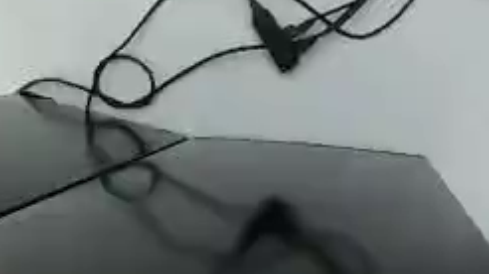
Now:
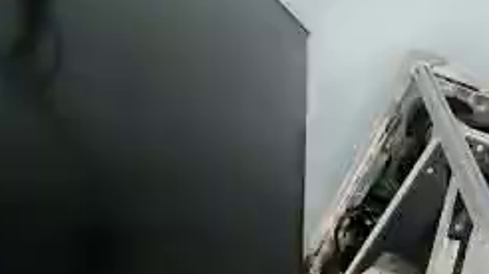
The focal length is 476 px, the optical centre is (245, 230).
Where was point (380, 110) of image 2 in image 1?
out of view
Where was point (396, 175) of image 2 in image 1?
out of view
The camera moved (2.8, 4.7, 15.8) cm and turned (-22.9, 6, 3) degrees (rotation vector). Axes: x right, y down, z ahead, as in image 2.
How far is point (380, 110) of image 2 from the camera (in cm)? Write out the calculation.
Same point in image 1: out of view, so can't triangulate
Depth ≈ 91.9 cm
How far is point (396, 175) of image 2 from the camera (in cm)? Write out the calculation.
Same point in image 1: out of view, so can't triangulate
Depth ≈ 89.0 cm
